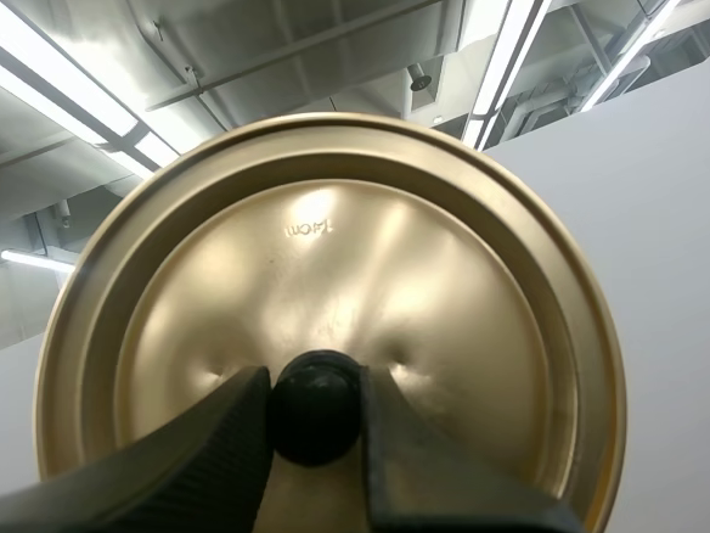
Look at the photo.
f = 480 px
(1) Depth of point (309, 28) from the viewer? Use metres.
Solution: 2.080 m.
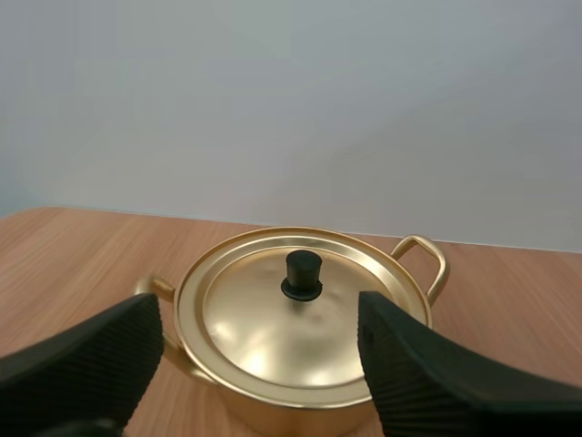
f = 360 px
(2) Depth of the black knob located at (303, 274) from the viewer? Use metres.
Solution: 0.219 m.
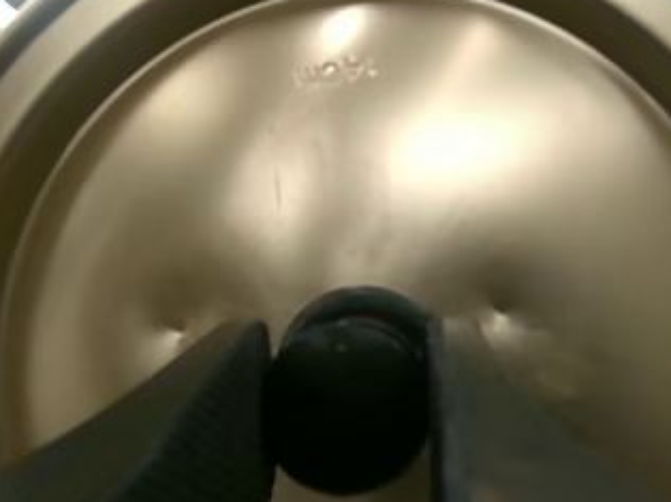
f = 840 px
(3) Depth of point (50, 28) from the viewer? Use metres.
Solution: 0.159 m.
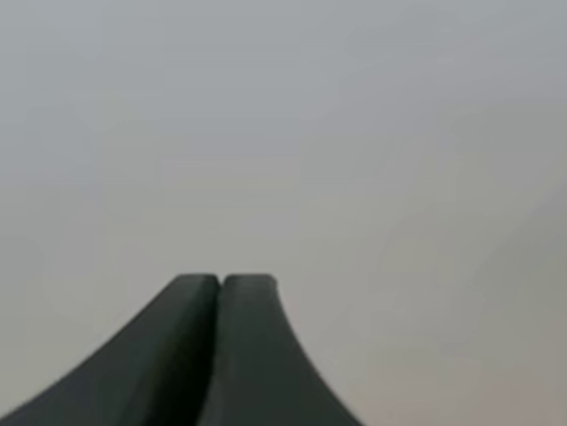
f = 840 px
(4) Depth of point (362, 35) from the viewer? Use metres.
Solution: 0.403 m.
